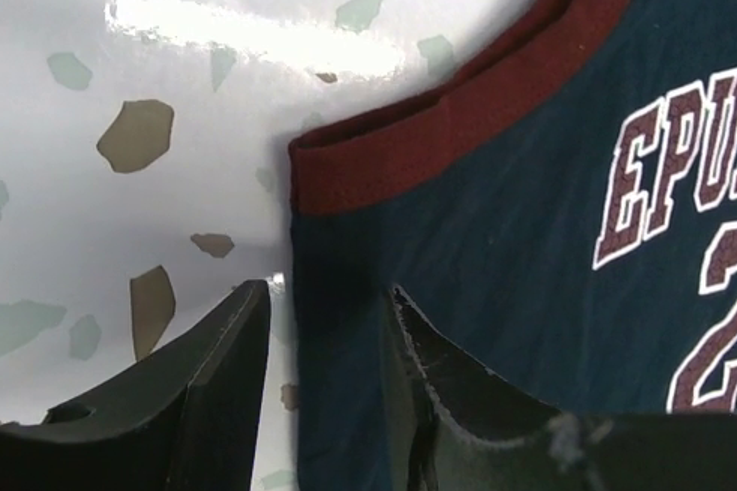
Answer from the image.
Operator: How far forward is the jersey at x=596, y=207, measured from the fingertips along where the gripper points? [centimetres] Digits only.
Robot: 4.5
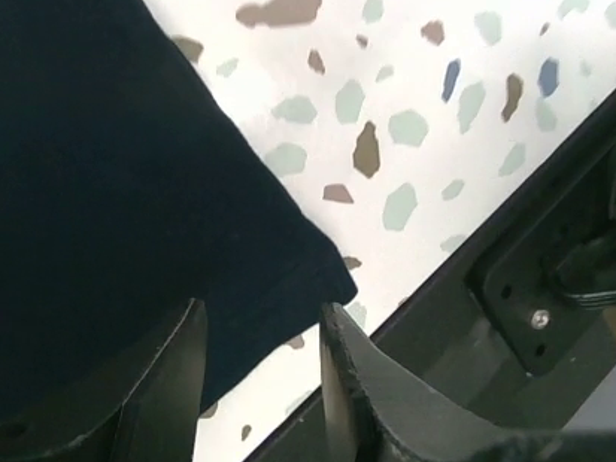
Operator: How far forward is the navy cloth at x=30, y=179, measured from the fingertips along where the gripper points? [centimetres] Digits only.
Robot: 4.1
